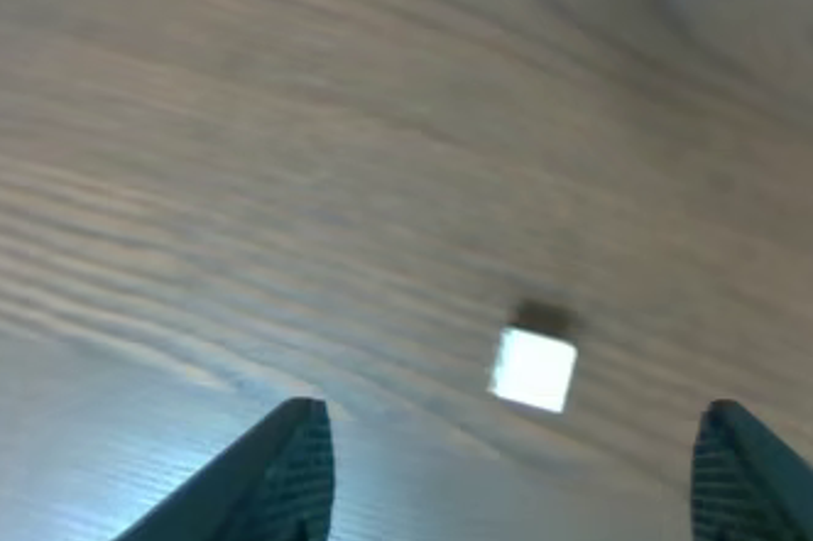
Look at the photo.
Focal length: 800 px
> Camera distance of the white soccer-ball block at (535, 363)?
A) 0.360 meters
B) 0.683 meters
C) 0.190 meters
A) 0.360 meters
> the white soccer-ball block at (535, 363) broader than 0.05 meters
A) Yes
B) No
B) No
